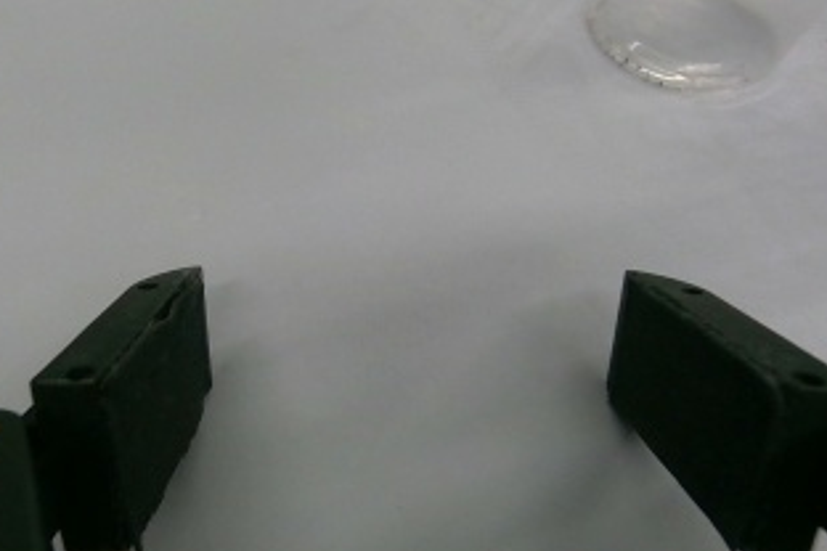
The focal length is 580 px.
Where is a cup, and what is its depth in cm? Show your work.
Position in the image: (698, 19)
Edges: (587, 22), (812, 22)
Span in the image = 812 - 587 = 225 px
Real span ≈ 6.2 cm
Depth = focal length * real span / span in the image = 580 * 6.2 / 225 = 16.0 cm
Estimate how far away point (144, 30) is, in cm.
15.8
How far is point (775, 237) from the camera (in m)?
0.123
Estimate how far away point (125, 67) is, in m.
0.151
